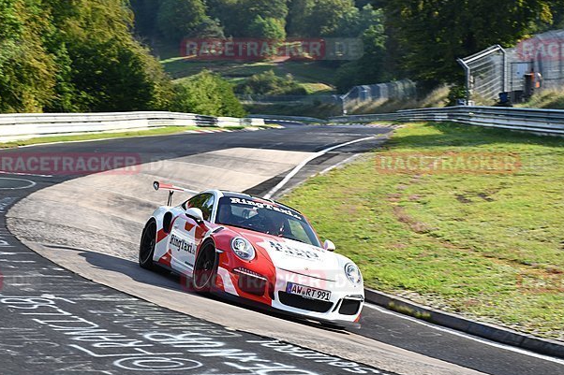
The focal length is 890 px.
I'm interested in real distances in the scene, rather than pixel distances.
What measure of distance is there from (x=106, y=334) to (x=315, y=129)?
122ft

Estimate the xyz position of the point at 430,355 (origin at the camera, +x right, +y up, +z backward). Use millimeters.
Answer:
(1599, -1817, -9627)

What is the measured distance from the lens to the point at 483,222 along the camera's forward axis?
17555 millimetres

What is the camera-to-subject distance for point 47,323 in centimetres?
829

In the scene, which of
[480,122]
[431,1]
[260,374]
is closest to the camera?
[260,374]

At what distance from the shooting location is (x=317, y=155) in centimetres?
2828

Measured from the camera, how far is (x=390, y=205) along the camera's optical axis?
1963 cm

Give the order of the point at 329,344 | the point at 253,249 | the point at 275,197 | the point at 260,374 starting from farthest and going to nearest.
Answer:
the point at 275,197
the point at 253,249
the point at 329,344
the point at 260,374

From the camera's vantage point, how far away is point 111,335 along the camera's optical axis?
798 cm

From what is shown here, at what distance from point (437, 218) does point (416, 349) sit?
8363 mm

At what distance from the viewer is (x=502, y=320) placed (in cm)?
1126

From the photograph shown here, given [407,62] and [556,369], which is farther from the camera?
[407,62]

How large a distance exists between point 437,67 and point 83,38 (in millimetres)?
23442

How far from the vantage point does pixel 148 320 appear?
874 centimetres

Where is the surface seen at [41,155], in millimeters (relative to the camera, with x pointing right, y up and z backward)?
(-7408, 982, -27430)

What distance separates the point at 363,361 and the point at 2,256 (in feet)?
19.4

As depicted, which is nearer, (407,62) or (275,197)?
(275,197)

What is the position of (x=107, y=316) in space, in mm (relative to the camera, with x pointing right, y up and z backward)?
(-1720, -1273, -8767)

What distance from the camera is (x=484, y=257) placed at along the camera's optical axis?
48.3 feet

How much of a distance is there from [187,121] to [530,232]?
38788mm

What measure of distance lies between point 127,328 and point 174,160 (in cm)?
1867

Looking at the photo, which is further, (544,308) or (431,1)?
(431,1)

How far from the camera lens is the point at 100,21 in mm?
63119
